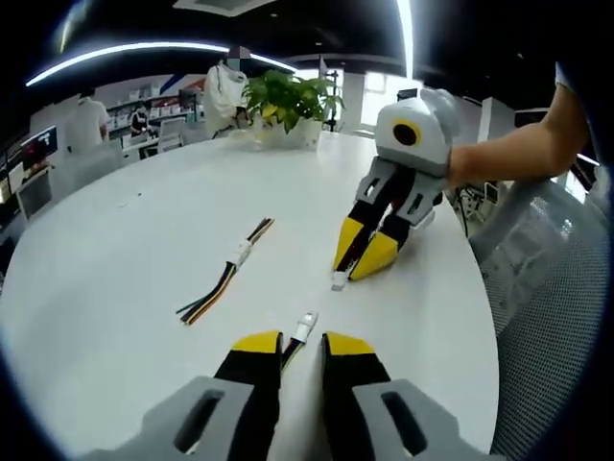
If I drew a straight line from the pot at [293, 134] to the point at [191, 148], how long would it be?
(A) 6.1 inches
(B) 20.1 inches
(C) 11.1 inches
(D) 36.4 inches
(B)
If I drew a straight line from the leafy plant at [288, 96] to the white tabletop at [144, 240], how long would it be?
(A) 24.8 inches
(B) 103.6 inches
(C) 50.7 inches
(A)
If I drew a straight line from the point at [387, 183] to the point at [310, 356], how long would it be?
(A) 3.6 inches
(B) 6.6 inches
(B)
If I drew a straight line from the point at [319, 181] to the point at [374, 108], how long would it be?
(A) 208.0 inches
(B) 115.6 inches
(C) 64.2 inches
(A)
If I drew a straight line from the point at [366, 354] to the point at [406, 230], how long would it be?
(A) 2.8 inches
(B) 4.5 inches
(B)
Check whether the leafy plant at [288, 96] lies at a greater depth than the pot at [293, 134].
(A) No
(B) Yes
(A)
